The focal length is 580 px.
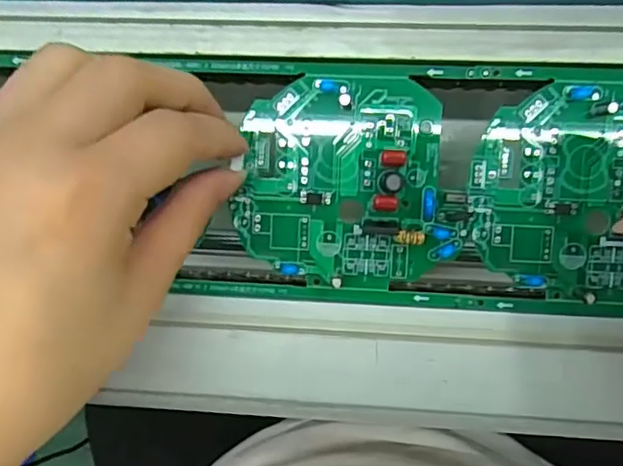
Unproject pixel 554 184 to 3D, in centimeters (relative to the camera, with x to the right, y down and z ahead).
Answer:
(9.4, -1.9, 22.1)

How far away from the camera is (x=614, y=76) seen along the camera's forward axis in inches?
8.45

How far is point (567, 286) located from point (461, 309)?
0.043 meters

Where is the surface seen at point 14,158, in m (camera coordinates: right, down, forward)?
(-0.077, -0.019, 0.151)

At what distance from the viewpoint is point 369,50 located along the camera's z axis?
0.718ft

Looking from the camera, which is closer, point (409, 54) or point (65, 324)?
point (65, 324)

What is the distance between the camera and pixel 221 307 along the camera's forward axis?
0.237 m

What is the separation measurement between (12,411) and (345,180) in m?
0.139

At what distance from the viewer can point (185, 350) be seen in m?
0.236

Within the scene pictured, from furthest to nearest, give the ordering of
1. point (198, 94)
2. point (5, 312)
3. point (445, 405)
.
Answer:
point (445, 405) → point (198, 94) → point (5, 312)

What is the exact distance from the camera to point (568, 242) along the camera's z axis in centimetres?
22.4

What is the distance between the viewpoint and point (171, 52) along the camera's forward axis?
0.226m

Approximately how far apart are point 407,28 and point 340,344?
125mm

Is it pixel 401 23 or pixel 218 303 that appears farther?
pixel 218 303

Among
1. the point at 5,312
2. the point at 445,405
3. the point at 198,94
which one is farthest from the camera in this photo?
the point at 445,405

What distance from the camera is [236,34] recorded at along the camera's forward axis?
0.224m

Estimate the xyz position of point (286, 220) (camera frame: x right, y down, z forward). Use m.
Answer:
(-0.010, -0.005, 0.236)

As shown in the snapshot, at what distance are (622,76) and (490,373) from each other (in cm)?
12.3

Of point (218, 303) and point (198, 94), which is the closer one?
point (198, 94)

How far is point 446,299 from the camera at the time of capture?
231mm

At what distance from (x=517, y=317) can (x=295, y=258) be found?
0.091 meters

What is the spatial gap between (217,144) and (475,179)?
0.100 metres

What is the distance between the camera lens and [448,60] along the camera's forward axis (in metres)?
0.218
